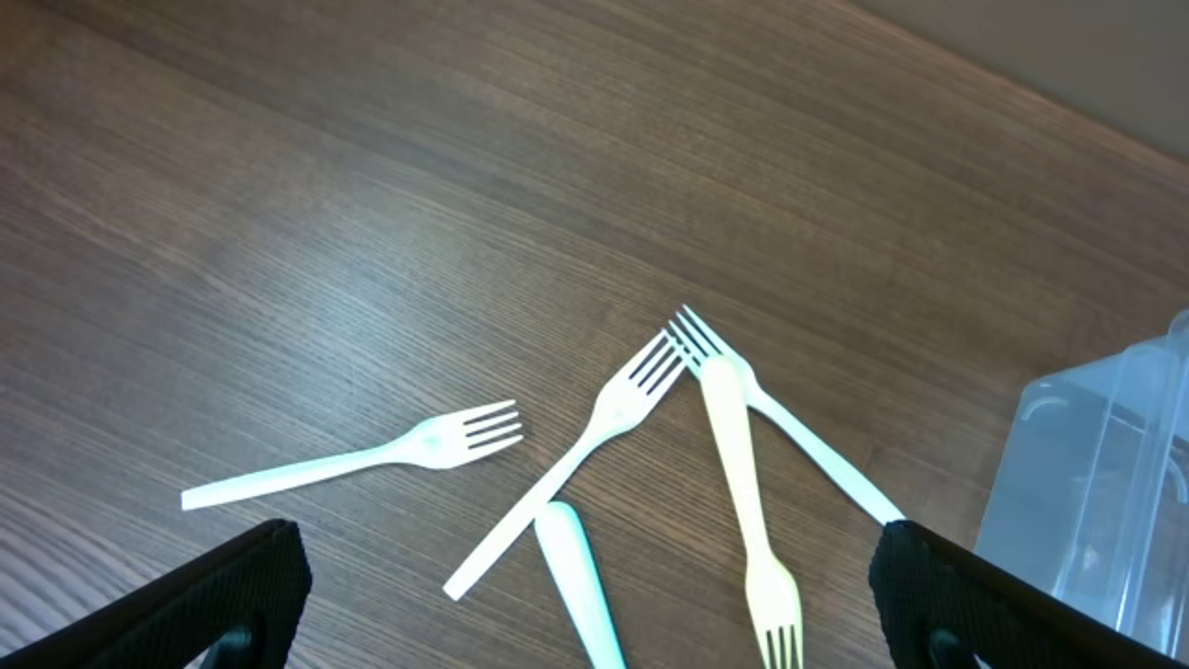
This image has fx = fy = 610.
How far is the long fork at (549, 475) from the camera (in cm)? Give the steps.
Physical size ≈ 16.1 cm
Edges: (453, 572), (674, 351)
Size in pixels = √((674 - 453)² + (572 - 351)²) = 313 px
Distance from the camera = focal length × physical size / size in pixels = 610 × 16.1 / 313 = 31.4 cm
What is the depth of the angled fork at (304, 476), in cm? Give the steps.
Physical size ≈ 16.7 cm
Edges: (182, 507), (518, 423)
Size in pixels = √((518 - 182)² + (507 - 423)²) = 346 px
Distance from the camera = focal length × physical size / size in pixels = 610 × 16.7 / 346 = 29.4 cm
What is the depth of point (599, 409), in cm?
32.1
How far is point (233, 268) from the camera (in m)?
0.33
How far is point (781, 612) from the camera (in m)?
0.29
